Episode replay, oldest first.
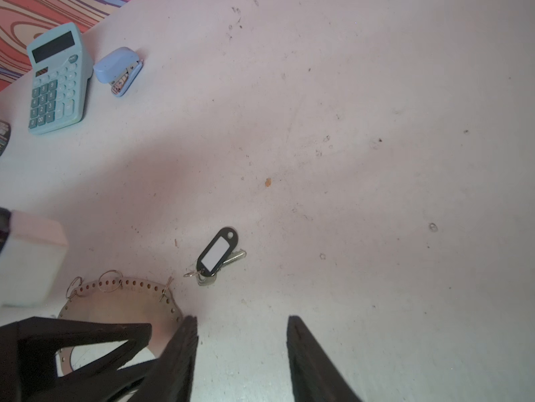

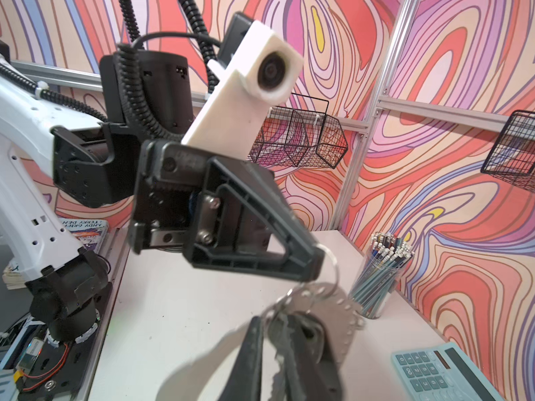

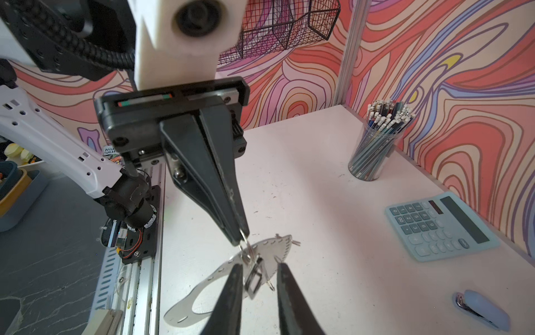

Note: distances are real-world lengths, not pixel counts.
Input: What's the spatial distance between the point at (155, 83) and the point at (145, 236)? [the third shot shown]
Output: Just about 43.3 cm.
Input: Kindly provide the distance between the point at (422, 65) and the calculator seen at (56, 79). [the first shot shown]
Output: ~49.1 cm
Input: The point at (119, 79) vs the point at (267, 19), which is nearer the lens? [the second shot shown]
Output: The point at (119, 79) is closer to the camera.
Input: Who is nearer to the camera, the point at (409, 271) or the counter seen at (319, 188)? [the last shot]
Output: The point at (409, 271) is nearer the lens.
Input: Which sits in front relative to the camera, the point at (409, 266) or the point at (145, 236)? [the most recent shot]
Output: Looks like the point at (409, 266).
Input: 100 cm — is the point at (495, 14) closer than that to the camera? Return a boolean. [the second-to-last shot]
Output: True
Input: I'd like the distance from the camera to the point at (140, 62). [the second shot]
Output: Maybe 15.8 cm.
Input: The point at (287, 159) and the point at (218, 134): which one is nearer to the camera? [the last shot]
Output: The point at (218, 134), it seems.
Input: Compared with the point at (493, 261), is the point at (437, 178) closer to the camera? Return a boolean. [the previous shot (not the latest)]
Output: False
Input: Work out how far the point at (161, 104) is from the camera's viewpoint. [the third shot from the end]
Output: 28.3 cm from the camera.
